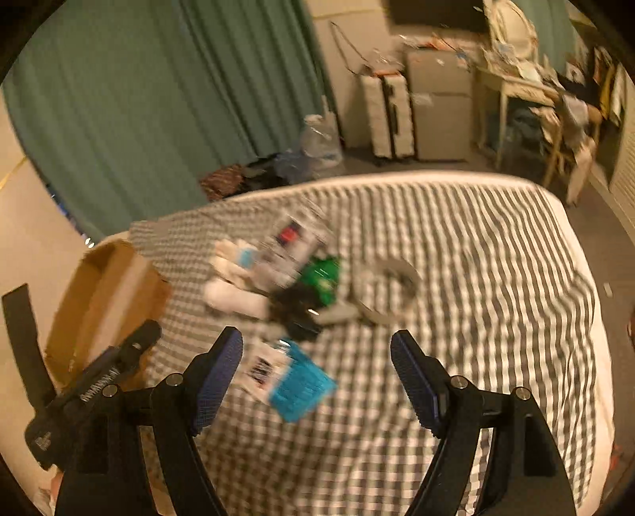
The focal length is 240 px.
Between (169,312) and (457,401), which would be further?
(169,312)

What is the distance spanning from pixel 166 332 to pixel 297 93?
1952mm

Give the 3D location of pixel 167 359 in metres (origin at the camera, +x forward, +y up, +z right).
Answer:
(0.330, -0.153, -0.249)

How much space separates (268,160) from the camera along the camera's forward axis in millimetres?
2067

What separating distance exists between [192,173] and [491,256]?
5.428 feet

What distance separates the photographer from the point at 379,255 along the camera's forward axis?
0.337 m

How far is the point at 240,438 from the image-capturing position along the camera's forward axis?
0.776ft

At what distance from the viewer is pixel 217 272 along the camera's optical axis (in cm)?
35.0

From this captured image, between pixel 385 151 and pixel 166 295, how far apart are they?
156.2 centimetres

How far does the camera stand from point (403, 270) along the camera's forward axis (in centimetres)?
31.3

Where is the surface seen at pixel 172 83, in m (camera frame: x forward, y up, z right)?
(1.119, 1.288, -1.015)

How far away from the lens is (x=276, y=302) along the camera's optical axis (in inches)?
11.11

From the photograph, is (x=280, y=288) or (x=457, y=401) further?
(x=280, y=288)

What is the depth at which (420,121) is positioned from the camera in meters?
1.251

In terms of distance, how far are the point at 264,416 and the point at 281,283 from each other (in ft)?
0.557

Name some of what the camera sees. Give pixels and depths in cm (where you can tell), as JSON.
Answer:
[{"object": "cluttered desk", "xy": [528, 95]}, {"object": "cabinet", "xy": [441, 111], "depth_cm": 116.6}, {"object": "box", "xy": [103, 301]}, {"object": "grey ring", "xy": [392, 286]}, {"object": "cloth", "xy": [476, 278], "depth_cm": 26.9}]

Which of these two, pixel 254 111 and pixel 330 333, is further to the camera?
pixel 254 111

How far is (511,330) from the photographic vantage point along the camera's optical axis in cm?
21.9
